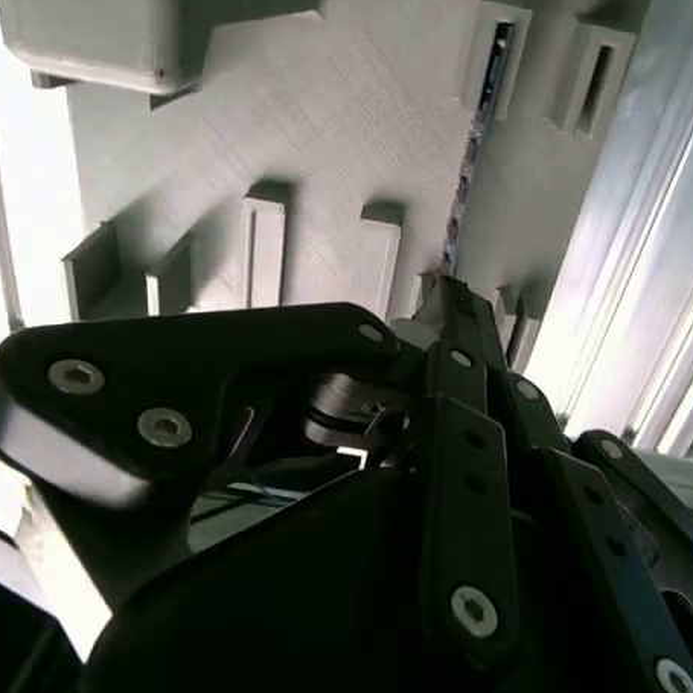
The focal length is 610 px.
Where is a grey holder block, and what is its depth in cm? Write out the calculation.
Location: (599, 55)
Edge pixels: (577, 131), (607, 28)
Apparent size = √((607 − 577)² + (131 − 28)²) = 107 px
Real size ≈ 3.5 cm
Distance from the camera = focal length × real size / apparent size = 610 × 3.5 / 107 = 20.0 cm
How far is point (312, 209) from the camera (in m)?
0.253
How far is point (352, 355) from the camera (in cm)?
11.0
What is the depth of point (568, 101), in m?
0.211
